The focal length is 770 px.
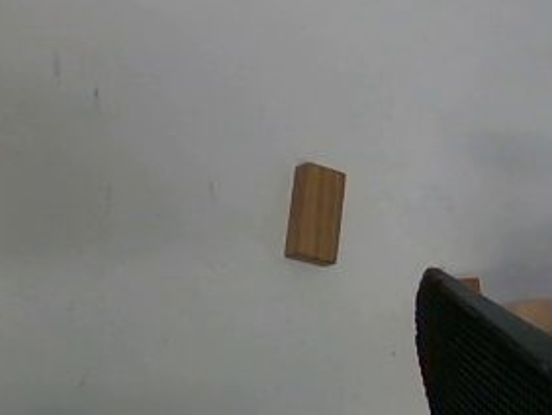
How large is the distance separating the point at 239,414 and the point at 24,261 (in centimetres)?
15.2

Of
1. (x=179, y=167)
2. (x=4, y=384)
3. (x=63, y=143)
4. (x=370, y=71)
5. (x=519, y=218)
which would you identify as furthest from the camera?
(x=519, y=218)

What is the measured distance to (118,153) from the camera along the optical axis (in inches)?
17.14

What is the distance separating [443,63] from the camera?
57.4 cm

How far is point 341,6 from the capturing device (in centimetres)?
53.5

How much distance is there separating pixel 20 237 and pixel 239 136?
5.90 inches

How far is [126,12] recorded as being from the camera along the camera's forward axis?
0.452m

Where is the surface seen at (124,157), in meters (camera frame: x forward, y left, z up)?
(0.436, 0.088, 0.029)

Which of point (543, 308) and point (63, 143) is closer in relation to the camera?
point (63, 143)

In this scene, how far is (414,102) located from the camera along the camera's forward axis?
1.816ft

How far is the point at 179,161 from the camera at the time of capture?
1.488ft

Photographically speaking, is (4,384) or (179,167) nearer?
(4,384)

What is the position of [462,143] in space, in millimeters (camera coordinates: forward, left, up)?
(570, -135, 47)

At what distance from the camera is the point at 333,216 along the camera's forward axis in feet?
1.596

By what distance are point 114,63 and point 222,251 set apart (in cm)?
12.8

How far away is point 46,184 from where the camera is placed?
1.350 ft

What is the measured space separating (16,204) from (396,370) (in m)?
0.263

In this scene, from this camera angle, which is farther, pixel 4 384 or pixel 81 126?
pixel 81 126

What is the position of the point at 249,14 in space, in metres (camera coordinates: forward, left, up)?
(0.495, 0.018, 0.126)

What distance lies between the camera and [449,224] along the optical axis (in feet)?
1.805

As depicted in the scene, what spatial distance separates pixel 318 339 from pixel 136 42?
21.3cm

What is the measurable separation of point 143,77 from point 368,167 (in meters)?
0.166

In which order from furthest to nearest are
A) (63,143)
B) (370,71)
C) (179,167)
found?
(370,71) → (179,167) → (63,143)
